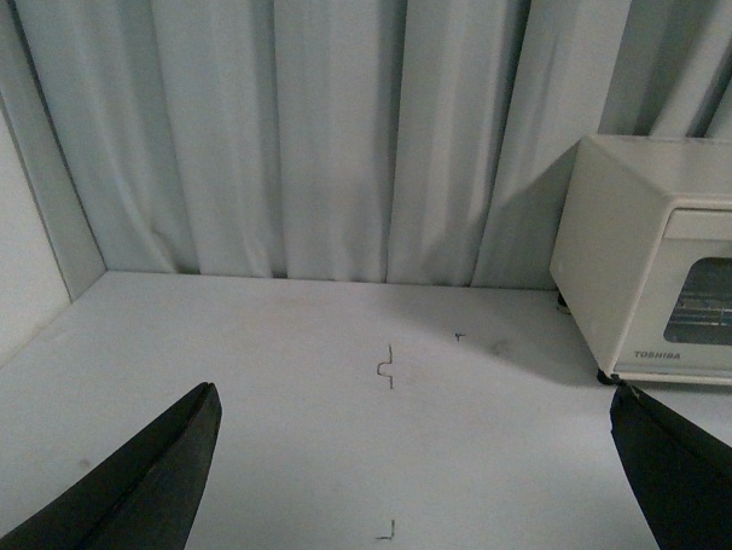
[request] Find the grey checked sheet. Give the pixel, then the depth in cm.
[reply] no grey checked sheet in this image
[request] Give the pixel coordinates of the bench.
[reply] (255, 387)
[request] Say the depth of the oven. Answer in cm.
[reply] 38.6 cm
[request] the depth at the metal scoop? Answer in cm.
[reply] metal scoop not visible
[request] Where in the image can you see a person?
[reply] not in view
